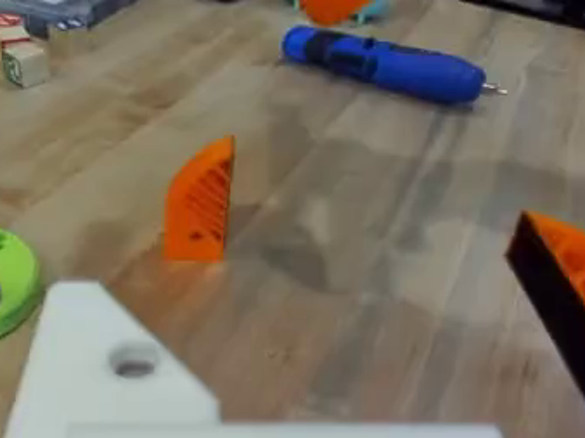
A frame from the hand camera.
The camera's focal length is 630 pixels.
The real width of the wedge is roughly 42 millimetres.
